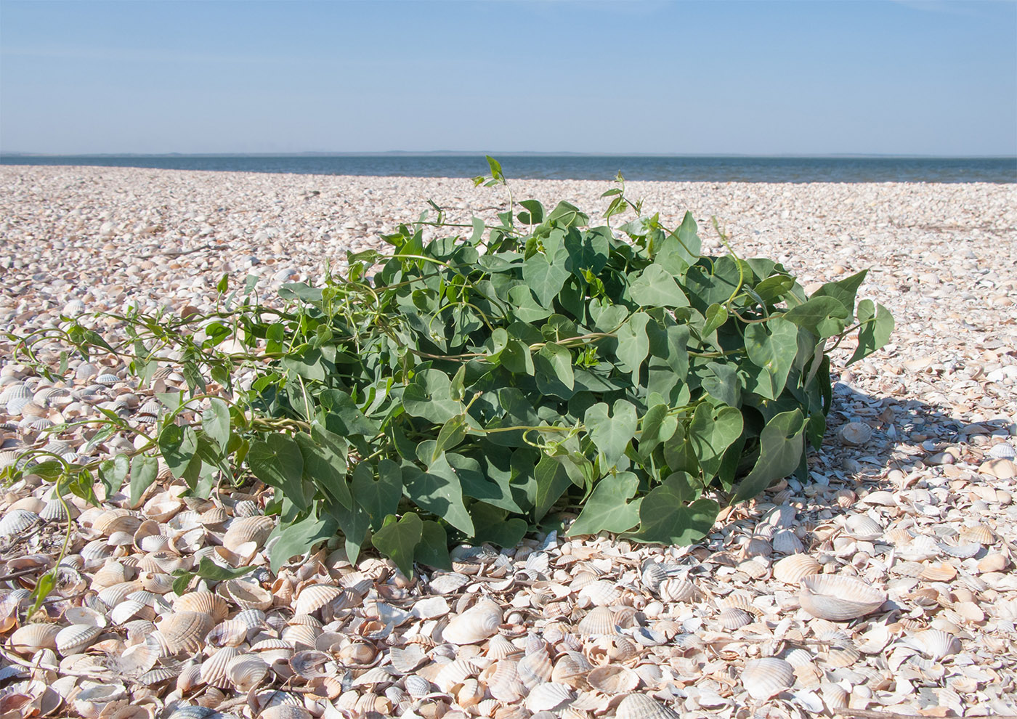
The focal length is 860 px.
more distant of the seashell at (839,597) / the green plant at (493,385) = green plant
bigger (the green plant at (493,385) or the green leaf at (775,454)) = green plant
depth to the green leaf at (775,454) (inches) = 18.9
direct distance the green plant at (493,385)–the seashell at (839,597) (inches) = 8.5
